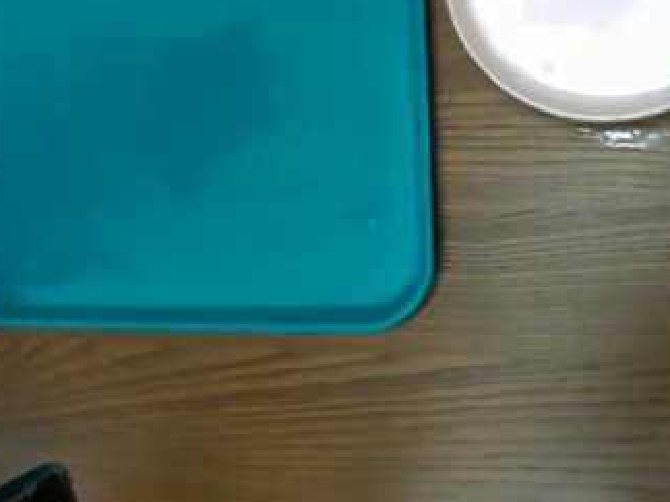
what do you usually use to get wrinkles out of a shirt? An iron
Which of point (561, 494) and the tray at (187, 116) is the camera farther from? tray at (187, 116)
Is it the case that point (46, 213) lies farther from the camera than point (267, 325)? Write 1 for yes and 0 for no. 1
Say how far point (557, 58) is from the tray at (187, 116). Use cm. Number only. 26.0
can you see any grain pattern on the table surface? Yes, it's visible
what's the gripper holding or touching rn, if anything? Nothing that I can see
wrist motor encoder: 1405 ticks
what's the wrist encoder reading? 1405 ticks
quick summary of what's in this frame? A teal tray with a rounded corner sits on a brown wooden table, with part of a round white dish at the top right and a dark tip at the bottom left corner.
